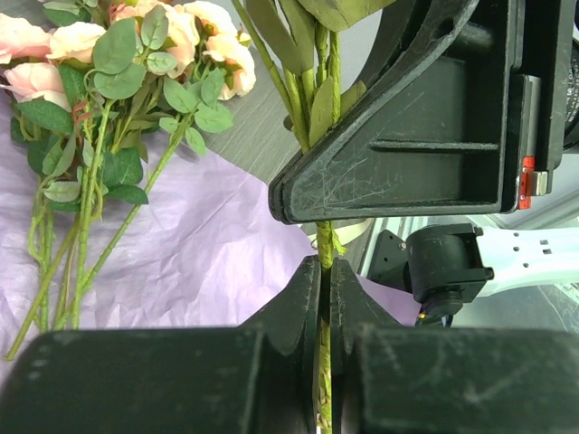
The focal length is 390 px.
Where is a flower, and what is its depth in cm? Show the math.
Position in the image: (33, 79)
Edge pixels: (34, 99), (40, 63)
Apparent size = sqrt((40 - 34)^2 + (99 - 63)^2) = 36 px
Real size: about 3.1 cm
Distance = focal length * real size / apparent size = 390 * 3.1 / 36 = 33.6 cm
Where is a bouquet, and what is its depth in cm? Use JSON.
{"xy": [113, 77], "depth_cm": 33.9}
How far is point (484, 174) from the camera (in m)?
0.143
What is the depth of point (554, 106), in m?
0.140
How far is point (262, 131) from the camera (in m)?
0.524
